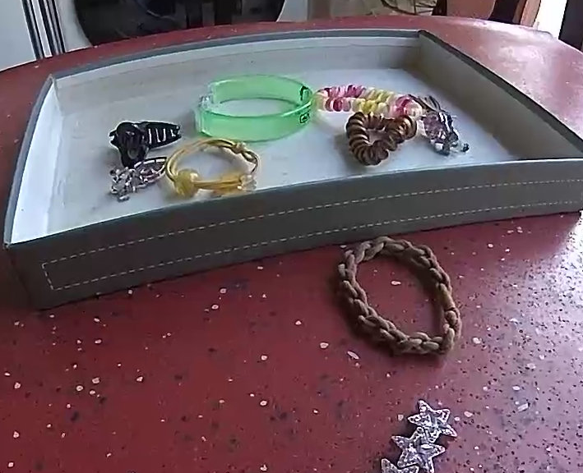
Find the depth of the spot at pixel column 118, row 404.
6.3 inches
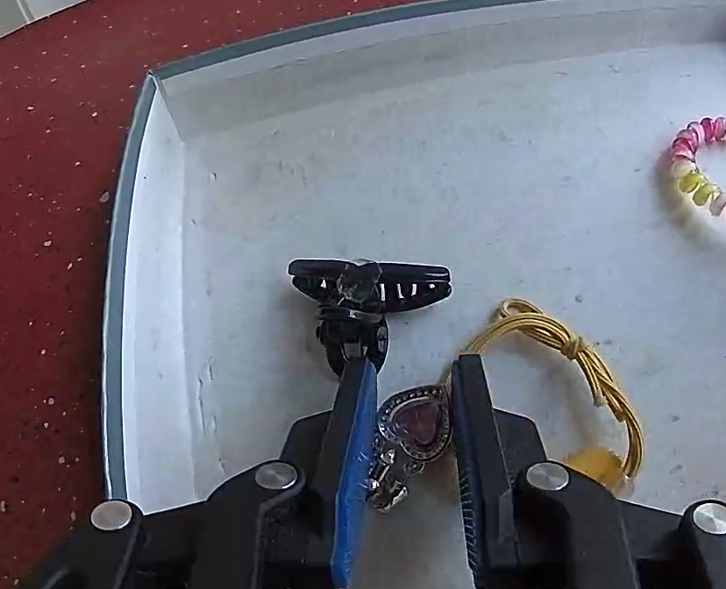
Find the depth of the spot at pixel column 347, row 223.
6.5 inches
